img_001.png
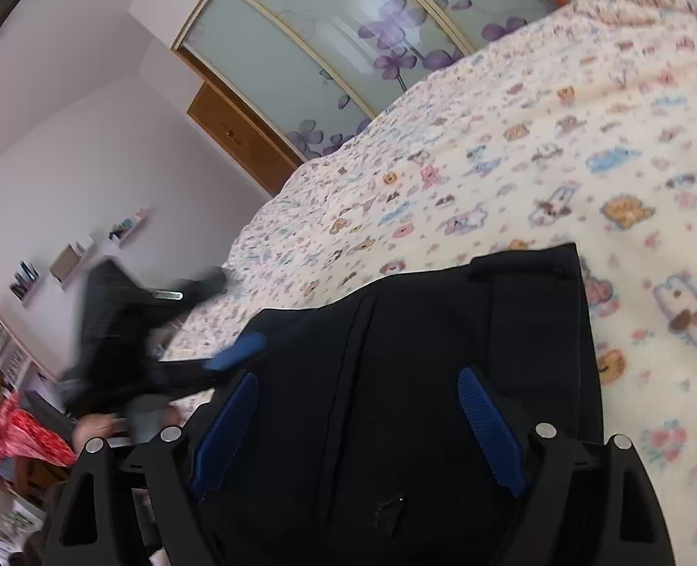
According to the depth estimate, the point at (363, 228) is 401 millimetres from the camera.
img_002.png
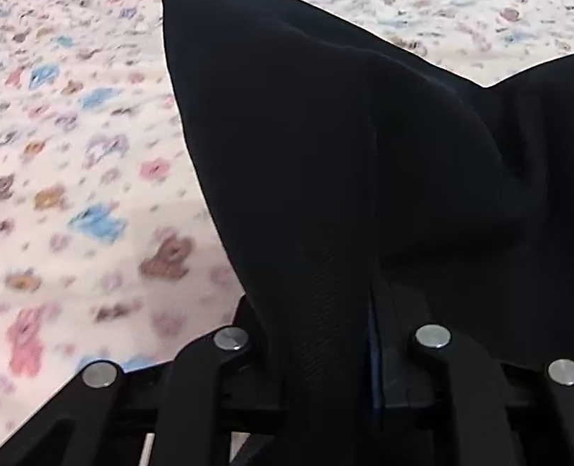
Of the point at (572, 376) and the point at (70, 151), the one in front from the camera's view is the point at (572, 376).
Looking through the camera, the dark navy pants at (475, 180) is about 151 millimetres away.
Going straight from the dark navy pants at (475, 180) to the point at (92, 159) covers 318 millimetres.
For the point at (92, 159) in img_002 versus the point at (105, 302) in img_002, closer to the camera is the point at (105, 302) in img_002.
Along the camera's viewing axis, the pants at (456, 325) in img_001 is 140 millimetres out.
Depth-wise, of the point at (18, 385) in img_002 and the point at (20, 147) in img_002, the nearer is the point at (18, 385) in img_002.
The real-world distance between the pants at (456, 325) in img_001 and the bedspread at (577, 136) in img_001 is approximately 233 millimetres.
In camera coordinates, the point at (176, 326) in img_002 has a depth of 241 millimetres.
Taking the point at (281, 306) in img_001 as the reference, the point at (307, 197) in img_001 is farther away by 437 millimetres.
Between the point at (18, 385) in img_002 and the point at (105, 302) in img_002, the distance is 82 millimetres.
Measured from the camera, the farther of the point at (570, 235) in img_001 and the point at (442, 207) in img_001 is the point at (442, 207) in img_001.
